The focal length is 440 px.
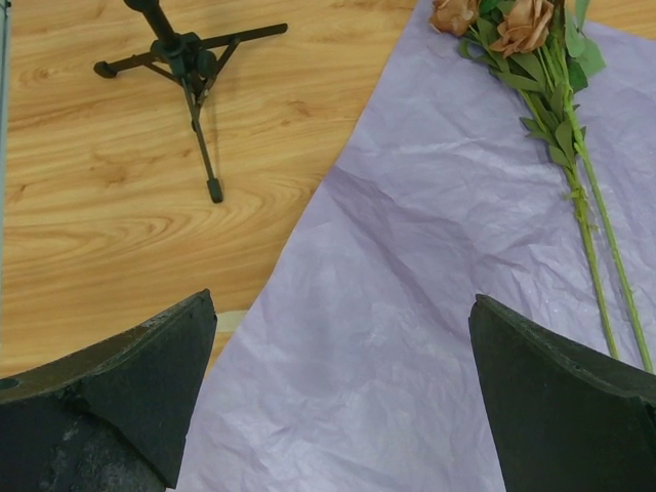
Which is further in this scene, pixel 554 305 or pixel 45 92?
pixel 45 92

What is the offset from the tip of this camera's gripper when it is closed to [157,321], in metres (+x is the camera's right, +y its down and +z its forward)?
(-0.048, 0.000, -0.035)

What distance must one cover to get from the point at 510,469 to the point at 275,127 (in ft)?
1.19

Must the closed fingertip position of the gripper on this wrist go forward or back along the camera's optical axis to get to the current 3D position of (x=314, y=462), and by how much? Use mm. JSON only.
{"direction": "forward", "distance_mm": 134}

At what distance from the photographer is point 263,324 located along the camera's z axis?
31.5 centimetres

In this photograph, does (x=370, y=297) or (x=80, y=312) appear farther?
(x=80, y=312)

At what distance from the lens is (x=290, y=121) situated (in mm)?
417

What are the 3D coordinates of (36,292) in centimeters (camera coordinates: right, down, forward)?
(-25.7, 4.1, 39.8)

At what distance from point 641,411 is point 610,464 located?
1.3 cm

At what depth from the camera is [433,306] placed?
1.078 ft

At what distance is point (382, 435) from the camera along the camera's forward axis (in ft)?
0.96

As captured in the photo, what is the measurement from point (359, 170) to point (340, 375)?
0.18m

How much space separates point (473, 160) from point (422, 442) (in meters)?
0.24

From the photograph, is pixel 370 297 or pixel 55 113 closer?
pixel 370 297

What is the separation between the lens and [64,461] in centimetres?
7.0

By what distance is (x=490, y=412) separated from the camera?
0.13 m

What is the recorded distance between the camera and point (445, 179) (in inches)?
15.22

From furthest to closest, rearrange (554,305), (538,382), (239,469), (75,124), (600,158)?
(75,124) → (600,158) → (554,305) → (239,469) → (538,382)

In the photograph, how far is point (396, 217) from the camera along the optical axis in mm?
370

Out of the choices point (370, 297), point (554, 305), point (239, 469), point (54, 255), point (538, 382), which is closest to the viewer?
point (538, 382)

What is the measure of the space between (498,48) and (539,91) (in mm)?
51

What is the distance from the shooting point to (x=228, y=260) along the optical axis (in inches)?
15.28

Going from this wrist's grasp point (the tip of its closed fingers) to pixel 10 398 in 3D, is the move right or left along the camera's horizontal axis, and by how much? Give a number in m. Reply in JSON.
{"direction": "left", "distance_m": 0.050}

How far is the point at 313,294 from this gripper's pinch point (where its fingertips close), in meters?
0.17

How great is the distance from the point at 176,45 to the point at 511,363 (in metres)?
0.35

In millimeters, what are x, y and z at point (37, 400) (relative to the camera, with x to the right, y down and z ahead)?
(-42, 22, 65)

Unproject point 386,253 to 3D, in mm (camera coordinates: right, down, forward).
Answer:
(46, 6, 339)
